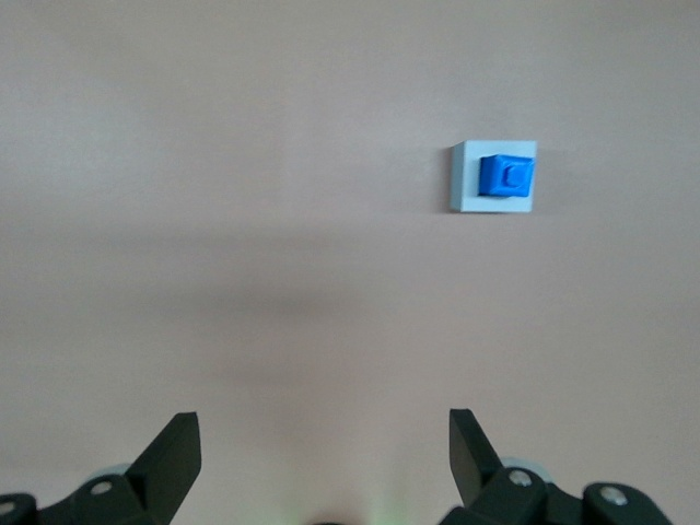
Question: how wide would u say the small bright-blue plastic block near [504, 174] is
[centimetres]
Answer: Looks like 6.0 cm.

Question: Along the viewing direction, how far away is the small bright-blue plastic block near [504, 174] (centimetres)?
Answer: Its depth is about 50.0 cm.

